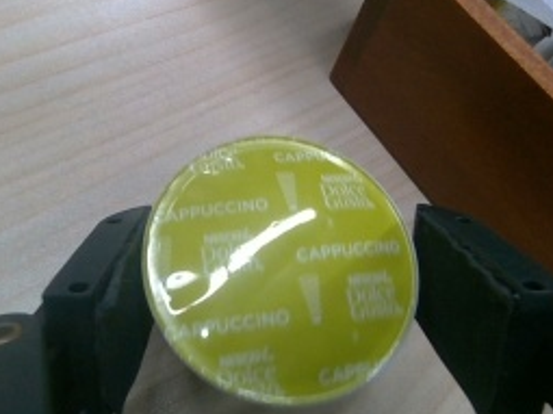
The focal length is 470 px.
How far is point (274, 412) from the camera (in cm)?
11.2
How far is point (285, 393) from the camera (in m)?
0.073
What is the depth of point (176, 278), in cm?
7.8
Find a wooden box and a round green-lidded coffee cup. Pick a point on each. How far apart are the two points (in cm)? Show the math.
Wooden box: at (515, 148), depth ≈ 10.9 cm
Round green-lidded coffee cup: at (280, 263), depth ≈ 7.9 cm
Offset across the image ≈ 6.2 cm
Depth offset = 10.9 - 7.9 = 3.0 cm
Straight-line distance = sqrt(offset across the image^2 + depth offset^2) = sqrt(6.2^2 + 3.0^2) = 6.9 cm
